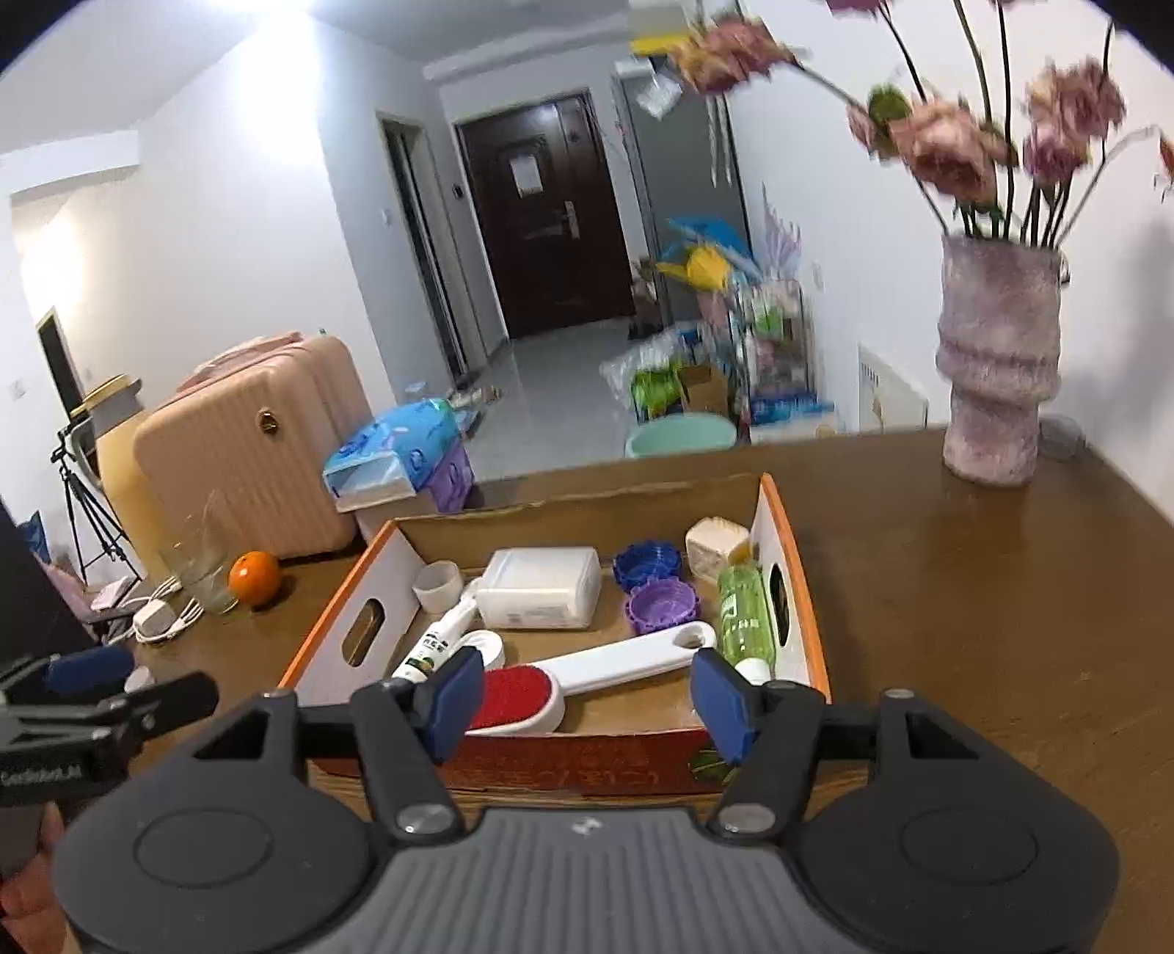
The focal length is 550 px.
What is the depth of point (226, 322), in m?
2.402
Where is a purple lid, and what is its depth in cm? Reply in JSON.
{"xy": [662, 604], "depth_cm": 37.6}
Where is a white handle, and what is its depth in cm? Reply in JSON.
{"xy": [654, 654], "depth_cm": 33.5}
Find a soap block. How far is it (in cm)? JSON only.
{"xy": [715, 544], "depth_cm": 38.7}
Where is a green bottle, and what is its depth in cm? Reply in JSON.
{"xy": [748, 634], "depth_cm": 32.2}
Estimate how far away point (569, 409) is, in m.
2.980
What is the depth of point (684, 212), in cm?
245.7
